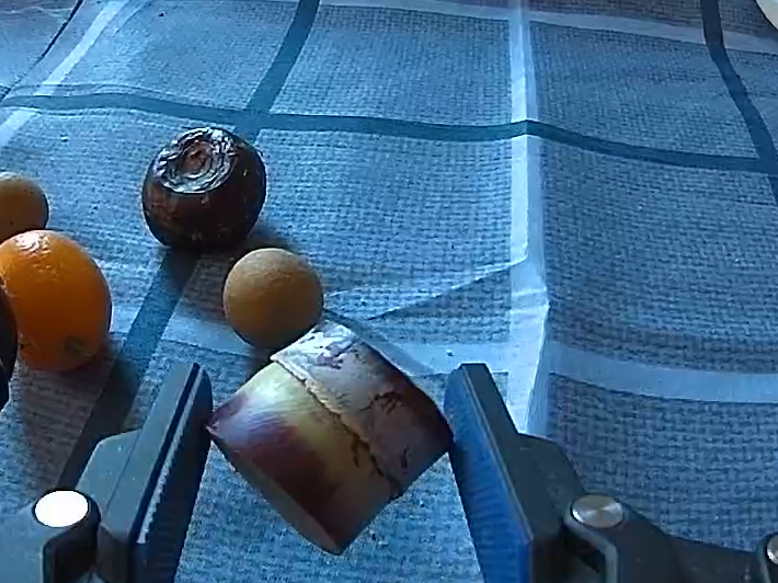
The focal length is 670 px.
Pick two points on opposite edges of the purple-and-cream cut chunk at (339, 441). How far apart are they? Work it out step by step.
Actual size ≈ 3.1 cm
Endpoints: (266, 365), (395, 499)
Apparent size = √((395 - 266)² + (499 - 365)²) = 186 px
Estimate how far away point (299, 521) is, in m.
0.104
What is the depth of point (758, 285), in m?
0.178
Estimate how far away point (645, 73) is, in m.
0.274
